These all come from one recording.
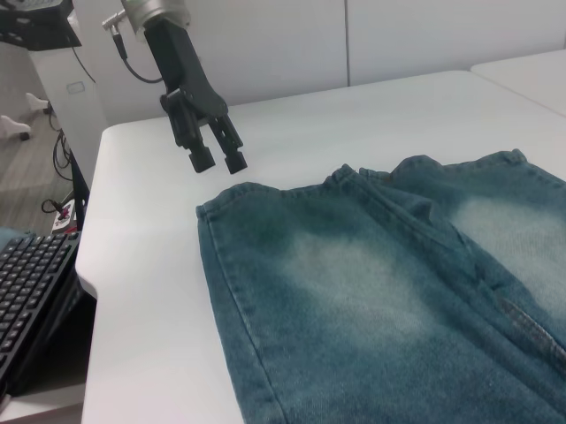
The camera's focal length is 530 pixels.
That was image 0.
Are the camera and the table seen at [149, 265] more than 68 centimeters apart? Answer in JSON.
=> {"value": false}
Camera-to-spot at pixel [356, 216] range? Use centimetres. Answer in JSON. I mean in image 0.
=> {"value_cm": 50.5}
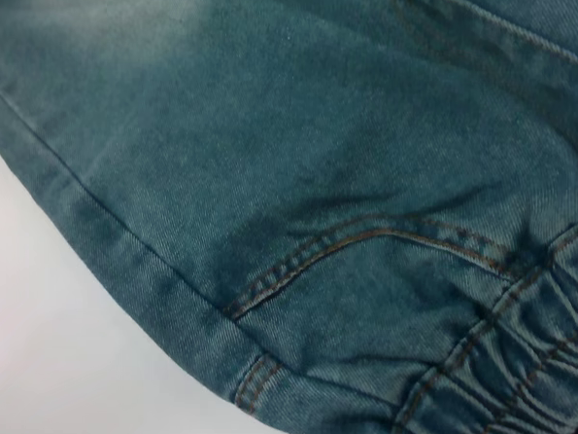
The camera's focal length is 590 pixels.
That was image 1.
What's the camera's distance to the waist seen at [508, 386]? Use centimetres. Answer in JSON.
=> {"value_cm": 19.2}
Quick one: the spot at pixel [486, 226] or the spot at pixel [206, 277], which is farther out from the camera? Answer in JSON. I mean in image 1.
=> {"value": "spot at pixel [206, 277]"}
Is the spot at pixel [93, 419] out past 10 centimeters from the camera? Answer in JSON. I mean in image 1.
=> {"value": true}
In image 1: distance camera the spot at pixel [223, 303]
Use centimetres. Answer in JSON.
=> {"value_cm": 23.8}
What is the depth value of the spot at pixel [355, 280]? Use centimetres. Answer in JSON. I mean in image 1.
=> {"value_cm": 22.3}
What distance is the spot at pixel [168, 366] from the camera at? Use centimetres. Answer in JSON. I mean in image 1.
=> {"value_cm": 24.0}
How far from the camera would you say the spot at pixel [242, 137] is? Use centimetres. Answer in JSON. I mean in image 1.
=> {"value_cm": 26.7}
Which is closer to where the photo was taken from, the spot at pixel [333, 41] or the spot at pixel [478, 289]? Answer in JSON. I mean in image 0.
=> {"value": "spot at pixel [478, 289]"}
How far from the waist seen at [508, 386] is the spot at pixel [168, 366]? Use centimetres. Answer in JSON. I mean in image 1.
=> {"value_cm": 13.0}
